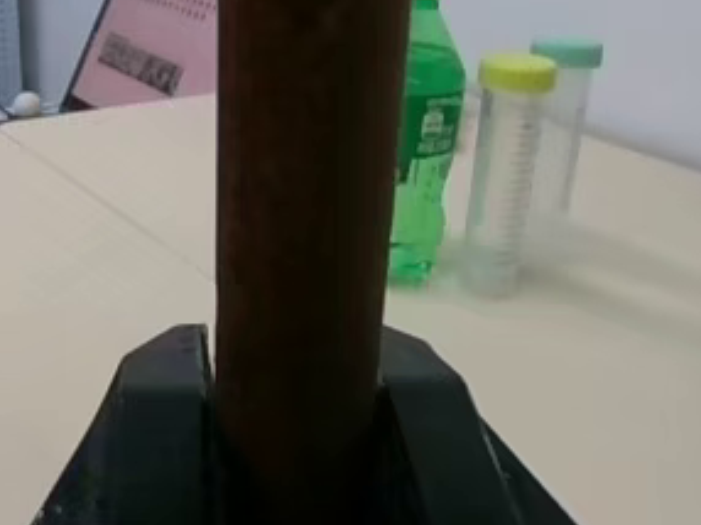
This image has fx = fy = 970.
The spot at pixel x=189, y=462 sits 3 in from the camera.
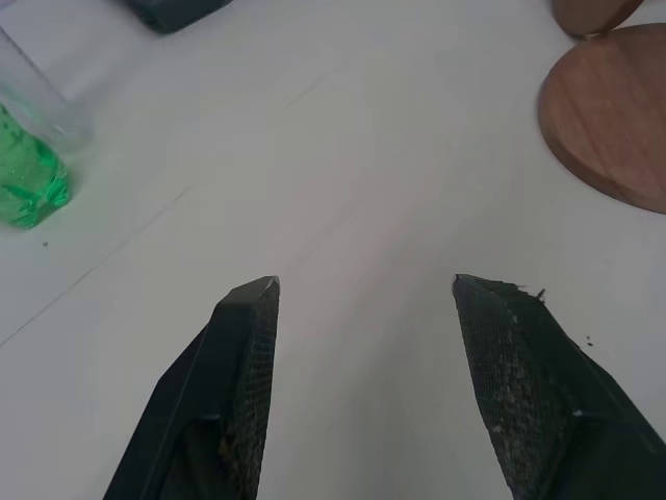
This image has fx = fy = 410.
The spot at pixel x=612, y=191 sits 8 in from the camera.
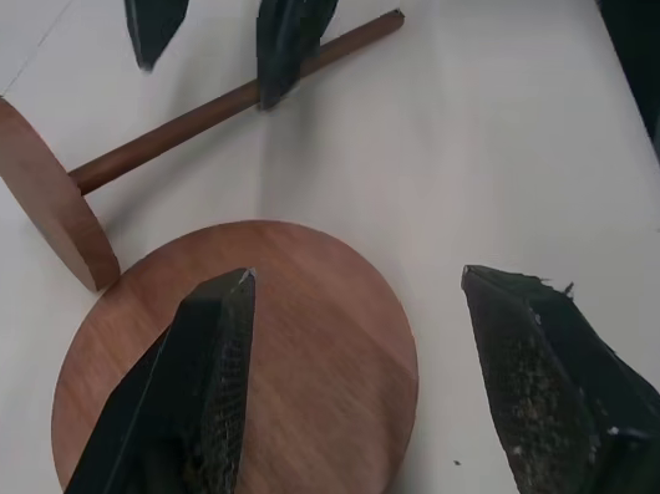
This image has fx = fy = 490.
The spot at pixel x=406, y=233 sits 9 in from the camera.
